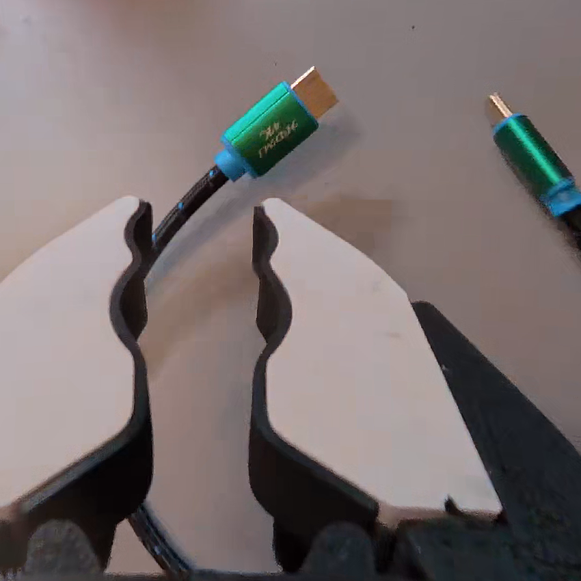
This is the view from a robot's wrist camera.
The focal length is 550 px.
**Question:** distance camera the spot at pixel [82, 567]
[m] Round it. Format: JSON
**Answer:** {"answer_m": 0.06}

**Question:** What's the 3D distance the spot at pixel [554, 544] to the spot at pixel [353, 483], in m? Round it. Format: JSON
**Answer:** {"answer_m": 0.02}

**Question:** Does the spot at pixel [554, 544] fall at a range of less than 0.05 m from the camera? Format: JSON
**Answer:** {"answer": false}

**Question:** Give the depth of the spot at pixel [353, 483] relative to the camera. [m] Round it. Format: JSON
**Answer:** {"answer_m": 0.07}

**Question:** Give an estimate of the distance between the spot at pixel [83, 202] and the spot at pixel [575, 370]. [m] Round it. Format: JSON
**Answer:** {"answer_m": 0.18}

**Question:** Tell which is farther away: the spot at pixel [338, 387] or the spot at pixel [575, 370]. Format: JSON
**Answer:** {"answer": "spot at pixel [575, 370]"}

**Question:** I want to know how far the spot at pixel [227, 80] is from the spot at pixel [82, 567]. [m] Round it. Format: JSON
**Answer:** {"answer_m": 0.18}

**Question:** Depth to the spot at pixel [227, 80], please. [m] Round it. Format: JSON
**Answer:** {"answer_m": 0.20}

